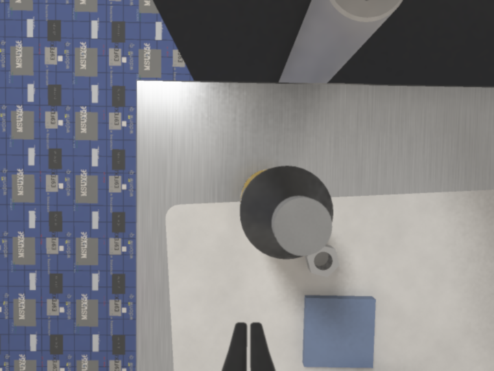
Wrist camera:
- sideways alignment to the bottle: right 0.022 metres
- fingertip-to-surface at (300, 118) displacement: right 0.058 metres / up 0.114 metres / forward 0.249 metres
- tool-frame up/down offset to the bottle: up 0.035 metres
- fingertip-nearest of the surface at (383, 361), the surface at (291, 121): the surface at (291, 121)
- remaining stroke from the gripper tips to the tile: 0.234 metres
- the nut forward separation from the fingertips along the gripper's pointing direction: 0.236 metres
